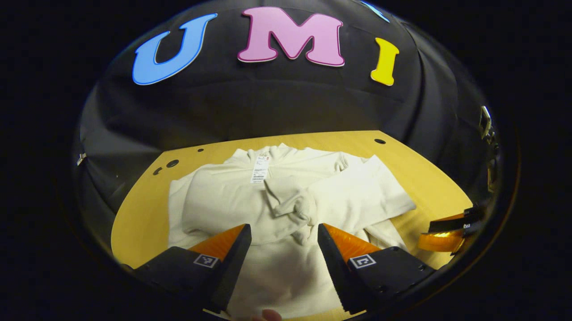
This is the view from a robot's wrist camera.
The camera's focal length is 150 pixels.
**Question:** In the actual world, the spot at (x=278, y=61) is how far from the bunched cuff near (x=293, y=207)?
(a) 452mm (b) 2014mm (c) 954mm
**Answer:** (a) 452mm

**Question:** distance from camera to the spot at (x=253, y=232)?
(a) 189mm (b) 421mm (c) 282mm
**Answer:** (a) 189mm

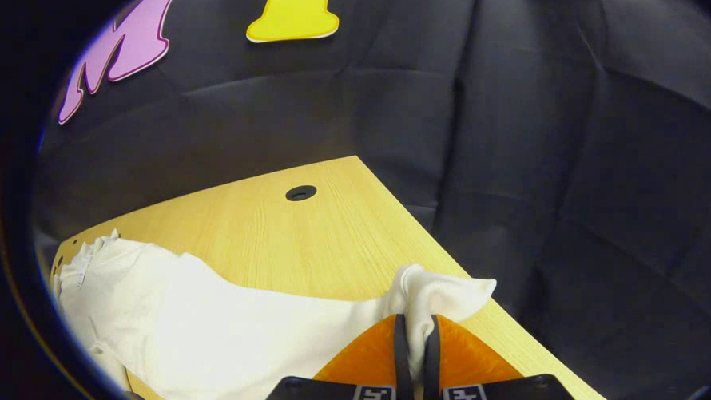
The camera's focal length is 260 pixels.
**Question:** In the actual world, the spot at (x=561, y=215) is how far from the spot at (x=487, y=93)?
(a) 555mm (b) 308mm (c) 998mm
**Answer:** (b) 308mm

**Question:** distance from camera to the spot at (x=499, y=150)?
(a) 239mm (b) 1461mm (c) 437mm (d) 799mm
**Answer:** (c) 437mm

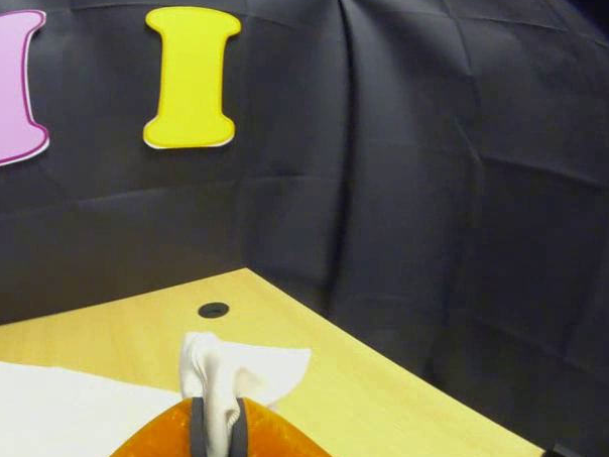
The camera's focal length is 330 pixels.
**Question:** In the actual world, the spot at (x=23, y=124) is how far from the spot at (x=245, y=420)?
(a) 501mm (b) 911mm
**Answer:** (a) 501mm

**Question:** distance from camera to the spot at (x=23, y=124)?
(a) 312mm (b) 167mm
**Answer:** (a) 312mm

